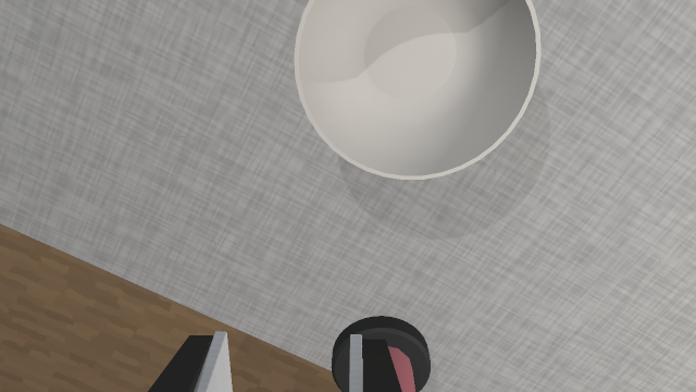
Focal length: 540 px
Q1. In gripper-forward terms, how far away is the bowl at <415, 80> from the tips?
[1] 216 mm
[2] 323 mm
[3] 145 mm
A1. 2

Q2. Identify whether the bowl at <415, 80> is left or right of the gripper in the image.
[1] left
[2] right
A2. 2

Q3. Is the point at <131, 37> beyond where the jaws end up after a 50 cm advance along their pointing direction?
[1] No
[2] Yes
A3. 1

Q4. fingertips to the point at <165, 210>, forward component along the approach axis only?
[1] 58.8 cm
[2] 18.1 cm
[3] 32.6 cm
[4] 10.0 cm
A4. 3

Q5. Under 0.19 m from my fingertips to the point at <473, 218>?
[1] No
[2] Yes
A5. 1

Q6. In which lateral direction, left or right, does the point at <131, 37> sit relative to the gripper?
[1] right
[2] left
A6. 2

